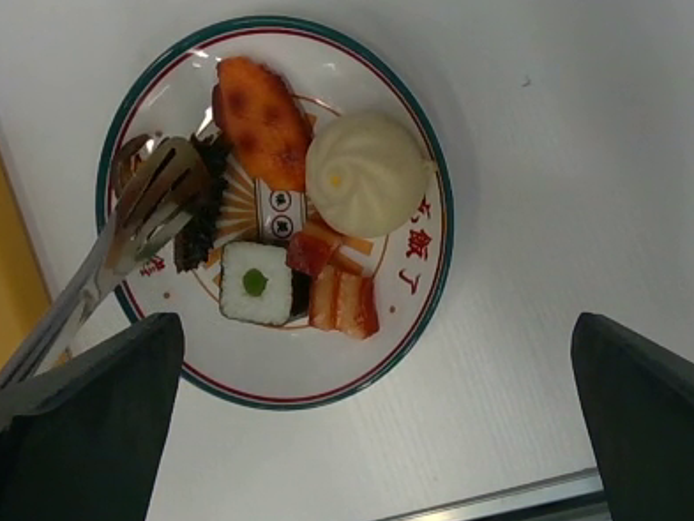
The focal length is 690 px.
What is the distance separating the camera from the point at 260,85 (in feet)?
1.129

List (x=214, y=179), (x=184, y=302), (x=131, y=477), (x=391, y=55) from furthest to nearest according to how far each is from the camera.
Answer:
(x=184, y=302) → (x=214, y=179) → (x=391, y=55) → (x=131, y=477)

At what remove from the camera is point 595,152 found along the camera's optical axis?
31.5 cm

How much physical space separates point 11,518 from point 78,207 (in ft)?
1.187

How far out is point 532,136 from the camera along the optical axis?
1.062 ft

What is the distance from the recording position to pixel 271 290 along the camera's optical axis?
1.156 feet

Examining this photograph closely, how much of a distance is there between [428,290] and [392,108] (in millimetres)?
89

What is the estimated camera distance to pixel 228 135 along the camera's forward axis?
1.163 feet

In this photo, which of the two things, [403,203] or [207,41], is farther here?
[207,41]

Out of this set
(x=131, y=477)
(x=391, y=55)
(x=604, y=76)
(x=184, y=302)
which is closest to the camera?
(x=131, y=477)

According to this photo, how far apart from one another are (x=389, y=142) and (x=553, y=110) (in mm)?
80

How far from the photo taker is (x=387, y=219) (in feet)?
1.037

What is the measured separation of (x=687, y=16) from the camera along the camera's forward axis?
293 millimetres

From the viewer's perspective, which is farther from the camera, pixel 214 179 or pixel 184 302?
pixel 184 302

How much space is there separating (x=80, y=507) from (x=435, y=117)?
0.271 meters

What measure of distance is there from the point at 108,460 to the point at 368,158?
21.5 centimetres

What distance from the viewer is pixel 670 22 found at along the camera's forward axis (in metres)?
0.296

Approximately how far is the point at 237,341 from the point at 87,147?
147mm

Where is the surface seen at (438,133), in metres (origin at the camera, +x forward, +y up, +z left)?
(0.339, 0.063, -0.046)

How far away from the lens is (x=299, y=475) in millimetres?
394

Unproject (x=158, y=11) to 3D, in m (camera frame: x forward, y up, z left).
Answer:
(0.383, 0.138, 0.104)

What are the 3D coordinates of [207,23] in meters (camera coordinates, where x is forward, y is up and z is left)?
(0.374, 0.128, 0.075)

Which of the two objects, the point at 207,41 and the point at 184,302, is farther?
the point at 184,302
